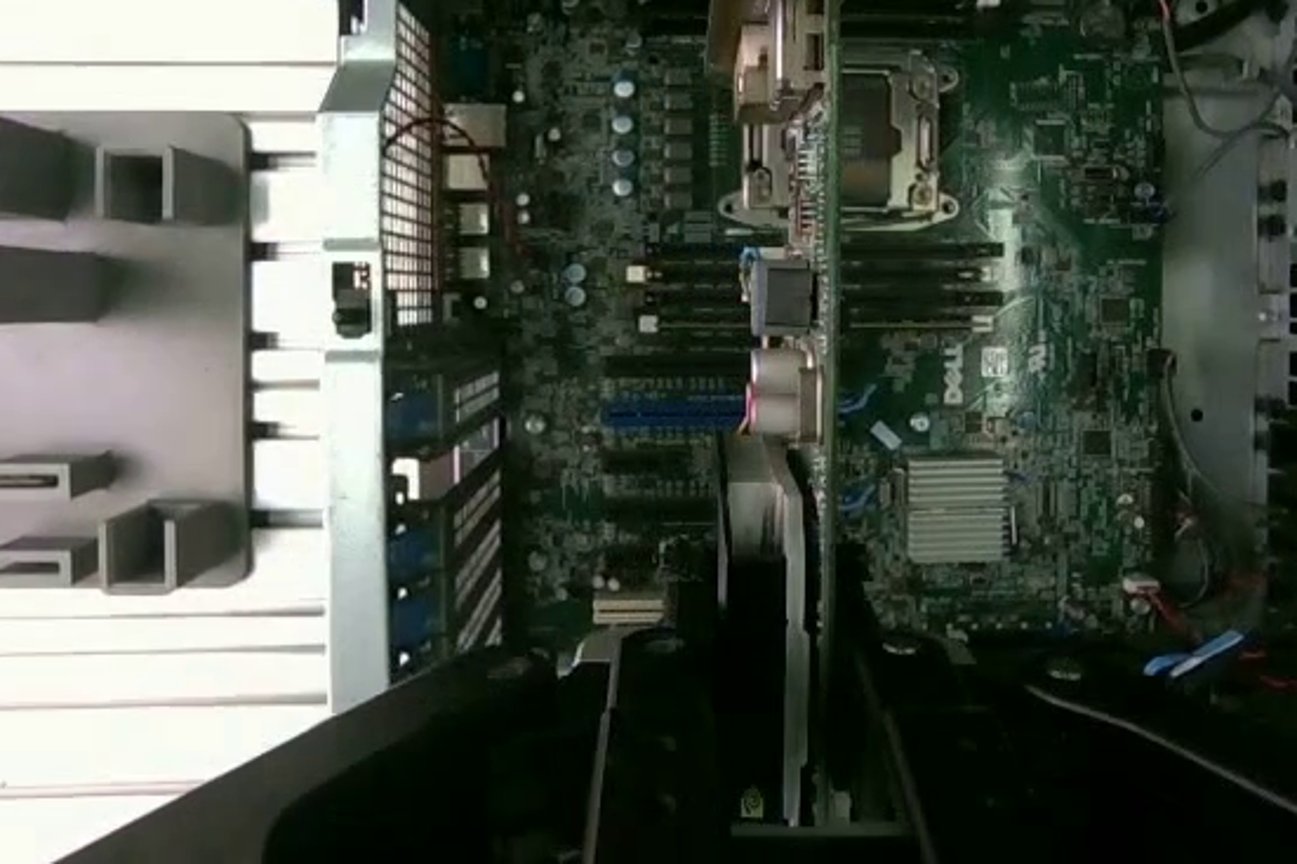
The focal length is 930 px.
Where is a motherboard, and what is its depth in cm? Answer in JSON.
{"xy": [982, 163], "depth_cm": 39.9}
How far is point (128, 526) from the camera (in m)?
0.37
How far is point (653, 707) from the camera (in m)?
0.09
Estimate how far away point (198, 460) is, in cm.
40.5
